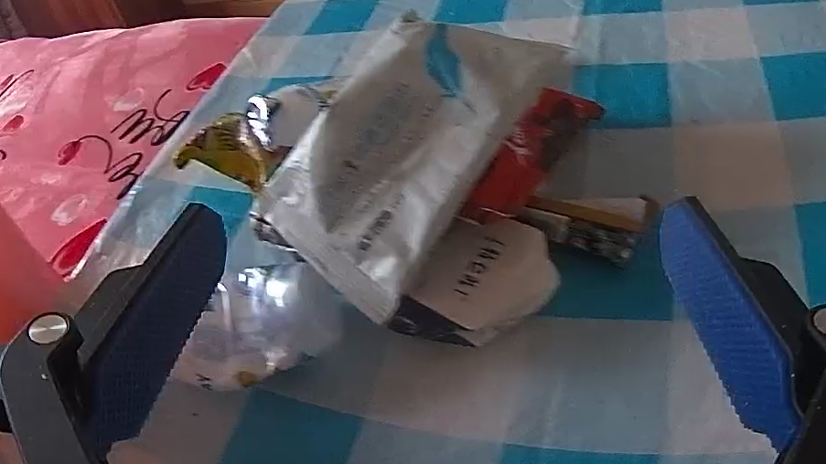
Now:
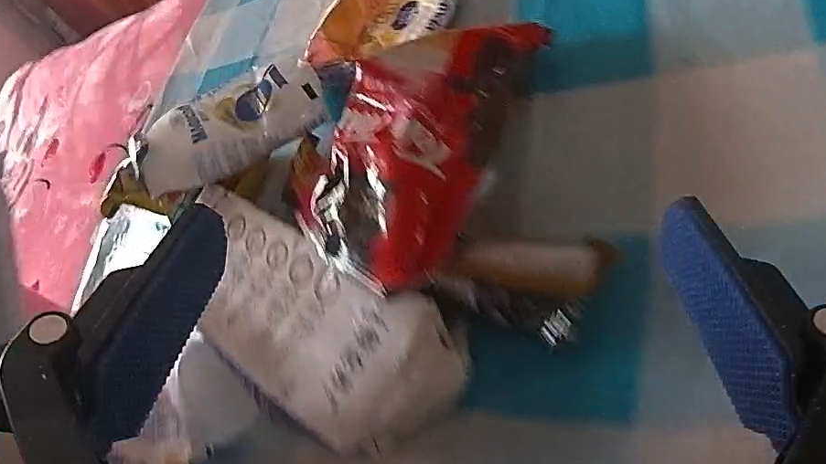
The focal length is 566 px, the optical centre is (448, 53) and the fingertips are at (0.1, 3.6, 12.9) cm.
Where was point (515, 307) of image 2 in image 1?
[592, 236]
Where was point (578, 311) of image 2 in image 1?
[634, 241]
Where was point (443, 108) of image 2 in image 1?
[525, 124]
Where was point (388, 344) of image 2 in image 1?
[506, 254]
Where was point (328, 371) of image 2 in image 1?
[454, 274]
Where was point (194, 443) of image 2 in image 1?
[290, 348]
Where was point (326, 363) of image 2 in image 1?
[450, 269]
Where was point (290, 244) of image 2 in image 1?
[394, 195]
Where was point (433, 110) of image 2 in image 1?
[518, 124]
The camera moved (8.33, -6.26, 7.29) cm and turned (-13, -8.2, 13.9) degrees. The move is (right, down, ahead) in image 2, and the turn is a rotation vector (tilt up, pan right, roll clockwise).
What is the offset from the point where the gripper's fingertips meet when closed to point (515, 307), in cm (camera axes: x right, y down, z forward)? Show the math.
In image 1: (592, 236)
Lens distortion: large, but it mostly cancels out here
Corrected for the turn = (592, 236) rotated by (13, 8.2, -13.9) degrees = (700, 59)
Parallax in y = 59 − 307 = -248 px
Pixels from centre = 59 − 53 = 6 px
Depth = (focal length × move down − pixels from centre × move ahead) / parallax = (566 × (-6.26) − 6 × 7.29) / (-248) = (-3543.16 − 43.74) / (-248) = -3586.9 / (-248) = 14.5 cm
Right of the camera ≈ 1.8 cm
Down from the camera ≈ 7.0 cm
Offset = (right, down, depth) − fingertips = (1.8, 7.0, 14.5) − (0.1, 3.6, 12.9) = (1.7, 3.4, 1.6) cm
Between the fingers? no
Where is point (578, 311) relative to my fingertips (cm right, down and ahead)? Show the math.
In image 1: (634, 241)
Lens distortion: large, but it mostly cancels out here
Corrected for the turn = (634, 241) rotated by (13, 8.2, -13.9) degrees = (745, 54)
Parallax in y = 54 − 311 = -257 px
Pixels from centre = 54 − 53 = 1 px
Depth = (focal length × move down − pixels from centre × move ahead) / parallax = (566 × (-6.26) − 1 × 7.29) / (-257) = (-3543.16 − 7.29) / (-257) = -3550.45 / (-257) = 13.8 cm
Right of the camera ≈ 3.5 cm
Down from the camera ≈ 7.0 cm
Offset = (right, down, depth) − fingertips = (3.5, 7.0, 13.8) − (0.1, 3.6, 12.9) = (3.4, 3.4, 0.9) cm
Between the fingers? no
